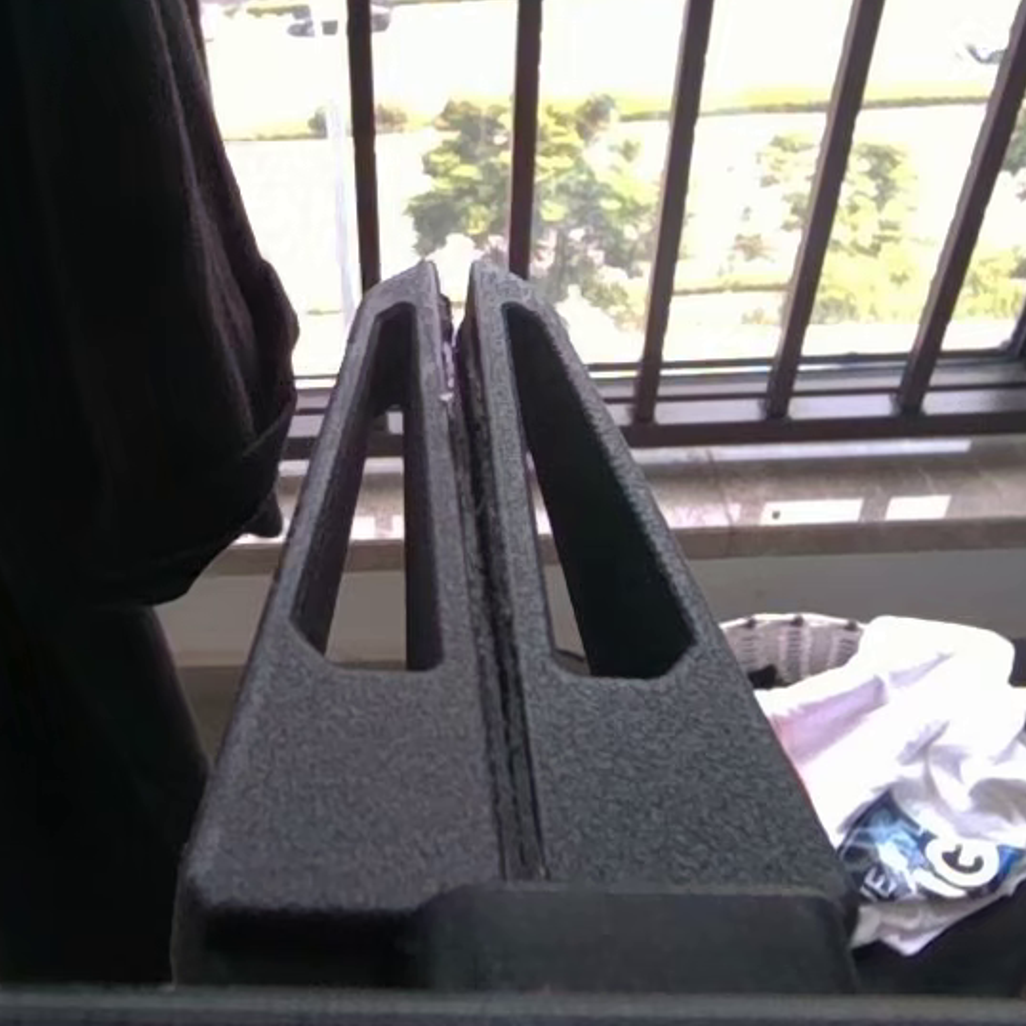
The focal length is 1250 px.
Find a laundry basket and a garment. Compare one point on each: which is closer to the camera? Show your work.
Laundry basket: pixel (792, 647), depth ≈ 100.5 cm
Garment: pixel (912, 746), depth ≈ 89.8 cm
Depths: 89.8 < 100.5
Closer: garment
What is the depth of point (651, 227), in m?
1.082
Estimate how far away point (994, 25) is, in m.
0.958
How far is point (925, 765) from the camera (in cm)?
89.4
